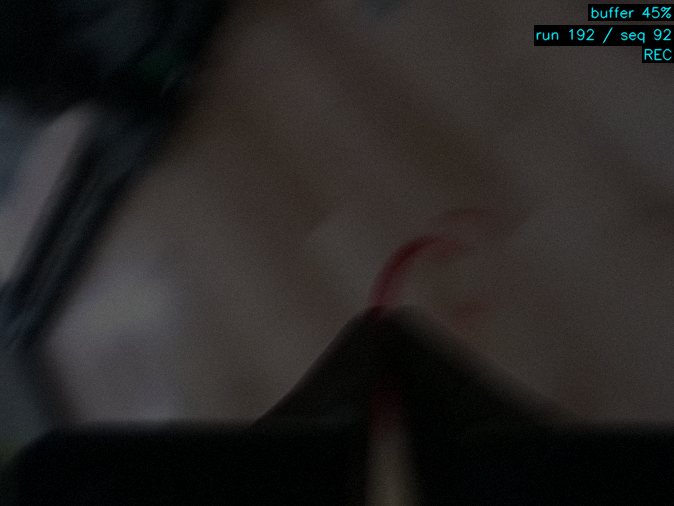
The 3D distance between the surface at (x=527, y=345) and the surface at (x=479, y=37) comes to 187 millimeters.
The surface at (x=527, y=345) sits 261 millimeters from the camera.
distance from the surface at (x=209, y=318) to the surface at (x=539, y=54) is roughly 327 millimeters
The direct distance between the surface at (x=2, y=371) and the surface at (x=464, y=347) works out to 3184 millimeters.
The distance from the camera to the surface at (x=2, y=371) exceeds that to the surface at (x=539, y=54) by 2405 millimeters.
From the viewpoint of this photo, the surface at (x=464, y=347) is 283 millimeters away.
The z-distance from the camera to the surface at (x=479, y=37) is 274 millimeters.
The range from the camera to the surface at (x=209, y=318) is 412 millimeters.
